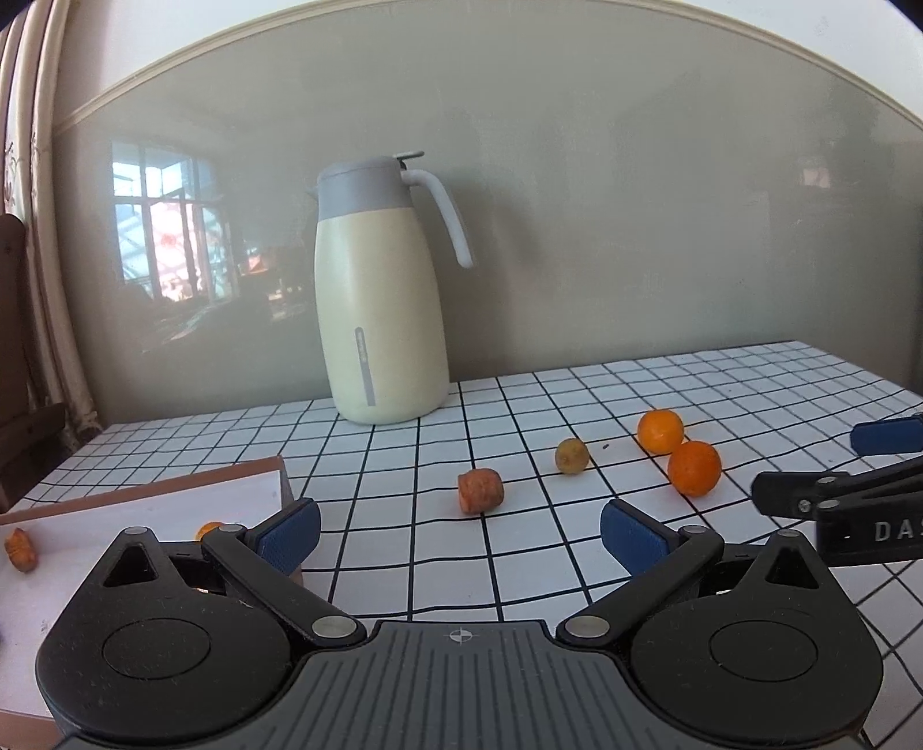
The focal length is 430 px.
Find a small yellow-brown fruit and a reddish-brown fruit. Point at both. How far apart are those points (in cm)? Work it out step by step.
Small yellow-brown fruit: at (572, 456), depth ≈ 30.7 cm
Reddish-brown fruit: at (480, 491), depth ≈ 27.6 cm
Gap in the image plane ≈ 7.1 cm
Depth gap = 30.7 − 27.6 = 3.1 cm
Straight-line distance = √(gap in the image plane² + depth gap²) = √(7.1² + 3.1²) = 7.7 cm
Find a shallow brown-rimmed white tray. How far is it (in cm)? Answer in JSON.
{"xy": [173, 503], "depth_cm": 26.5}
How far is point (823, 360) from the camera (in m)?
0.462
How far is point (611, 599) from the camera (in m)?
0.067
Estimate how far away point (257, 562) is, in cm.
7.8
